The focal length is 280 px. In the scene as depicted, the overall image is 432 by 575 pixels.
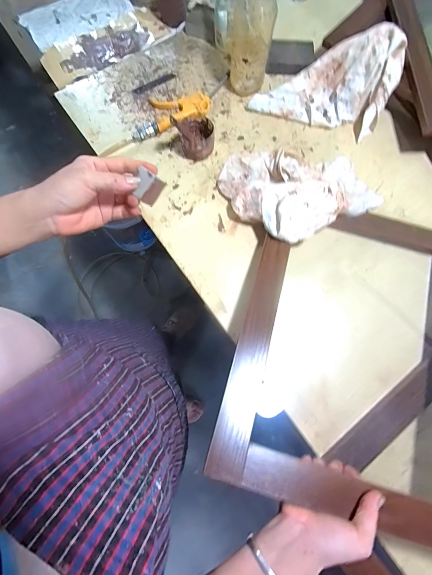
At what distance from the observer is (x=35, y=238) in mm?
325

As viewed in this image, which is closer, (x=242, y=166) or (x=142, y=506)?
(x=142, y=506)

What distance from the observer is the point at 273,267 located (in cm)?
45.7

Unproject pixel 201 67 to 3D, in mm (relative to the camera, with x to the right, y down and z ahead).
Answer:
(-32, -489, 623)

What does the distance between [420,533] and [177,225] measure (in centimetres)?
54.0

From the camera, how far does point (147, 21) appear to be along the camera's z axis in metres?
0.668

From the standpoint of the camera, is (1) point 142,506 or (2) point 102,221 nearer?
(1) point 142,506

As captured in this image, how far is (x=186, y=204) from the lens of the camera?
53.8 cm

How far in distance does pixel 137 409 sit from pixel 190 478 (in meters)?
1.153

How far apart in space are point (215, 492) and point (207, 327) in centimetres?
66.4

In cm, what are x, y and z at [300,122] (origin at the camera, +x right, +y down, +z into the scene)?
(17.5, -34.4, 58.5)

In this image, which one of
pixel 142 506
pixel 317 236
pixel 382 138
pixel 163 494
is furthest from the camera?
pixel 382 138

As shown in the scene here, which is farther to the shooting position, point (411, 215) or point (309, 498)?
point (411, 215)

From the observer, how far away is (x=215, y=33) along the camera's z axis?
613 mm

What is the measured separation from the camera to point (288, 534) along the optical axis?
11.91 inches

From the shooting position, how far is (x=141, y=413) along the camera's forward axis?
10.98 inches

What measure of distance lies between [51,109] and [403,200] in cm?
207.4

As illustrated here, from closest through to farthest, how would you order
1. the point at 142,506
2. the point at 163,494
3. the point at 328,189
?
1. the point at 142,506
2. the point at 163,494
3. the point at 328,189

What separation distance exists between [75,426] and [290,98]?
26.75 inches

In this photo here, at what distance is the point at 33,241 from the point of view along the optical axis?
32.8 cm

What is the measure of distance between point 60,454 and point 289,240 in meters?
0.409

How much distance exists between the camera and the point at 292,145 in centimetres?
57.8

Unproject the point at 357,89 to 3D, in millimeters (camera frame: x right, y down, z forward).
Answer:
(284, -396, 561)
